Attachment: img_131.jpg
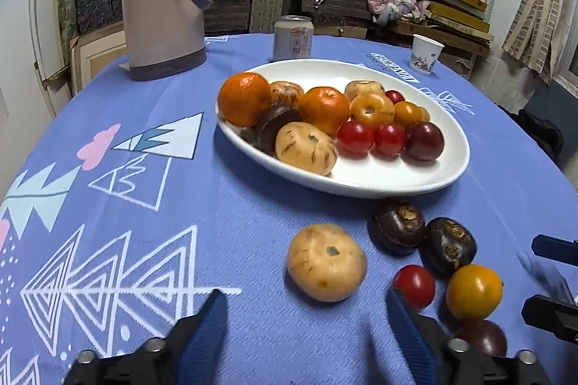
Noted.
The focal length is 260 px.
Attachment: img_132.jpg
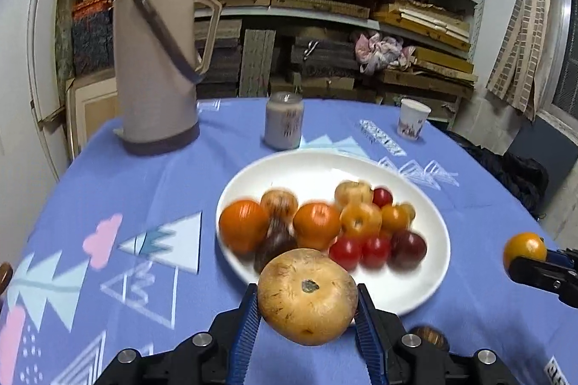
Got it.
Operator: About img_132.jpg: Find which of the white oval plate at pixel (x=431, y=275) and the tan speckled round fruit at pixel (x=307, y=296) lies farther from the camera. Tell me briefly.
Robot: It's the white oval plate.
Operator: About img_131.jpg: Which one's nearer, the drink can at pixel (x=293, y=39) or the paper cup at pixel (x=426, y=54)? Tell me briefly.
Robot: The drink can is the nearer one.
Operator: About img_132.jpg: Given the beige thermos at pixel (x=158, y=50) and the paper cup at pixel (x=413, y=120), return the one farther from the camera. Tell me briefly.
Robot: The paper cup is the more distant one.
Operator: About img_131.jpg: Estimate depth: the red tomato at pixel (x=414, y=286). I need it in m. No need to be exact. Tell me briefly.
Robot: 0.13 meters from the camera.
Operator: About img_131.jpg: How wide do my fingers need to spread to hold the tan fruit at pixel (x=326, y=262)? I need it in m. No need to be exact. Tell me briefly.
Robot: Looks like 0.04 meters.
